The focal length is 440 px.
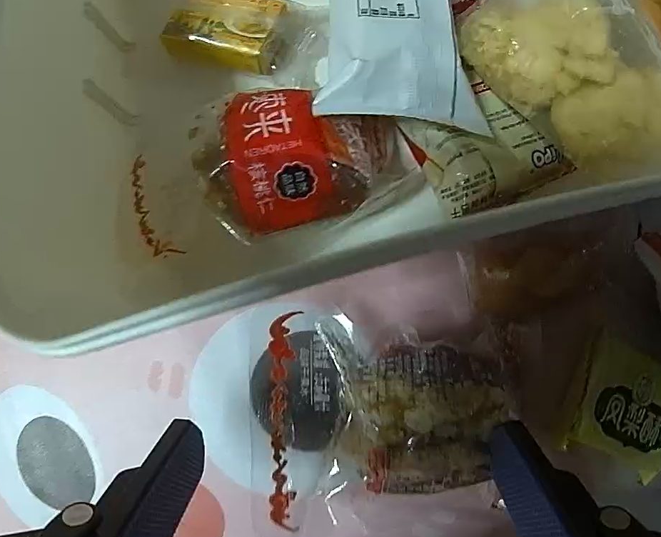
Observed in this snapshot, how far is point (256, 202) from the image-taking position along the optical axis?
118 mm

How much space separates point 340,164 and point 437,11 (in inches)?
2.29

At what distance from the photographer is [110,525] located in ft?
0.21

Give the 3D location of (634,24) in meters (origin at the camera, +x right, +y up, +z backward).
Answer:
(0.087, 0.075, -0.091)

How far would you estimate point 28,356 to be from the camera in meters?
0.14

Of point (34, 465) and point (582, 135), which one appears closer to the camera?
point (582, 135)

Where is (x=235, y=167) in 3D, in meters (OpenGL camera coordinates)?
(-0.026, 0.028, -0.115)

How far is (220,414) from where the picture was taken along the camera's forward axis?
14.1 centimetres

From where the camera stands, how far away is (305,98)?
0.12m

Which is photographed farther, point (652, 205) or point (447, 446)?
point (652, 205)

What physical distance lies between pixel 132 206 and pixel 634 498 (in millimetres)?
225

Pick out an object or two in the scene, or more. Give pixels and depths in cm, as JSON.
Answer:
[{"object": "white tray", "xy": [9, 228], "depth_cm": 7.0}]

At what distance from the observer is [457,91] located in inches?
4.59

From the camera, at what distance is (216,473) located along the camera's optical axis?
13.9 cm

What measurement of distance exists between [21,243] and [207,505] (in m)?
0.11

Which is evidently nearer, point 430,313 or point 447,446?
point 447,446

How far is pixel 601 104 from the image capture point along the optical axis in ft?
0.33
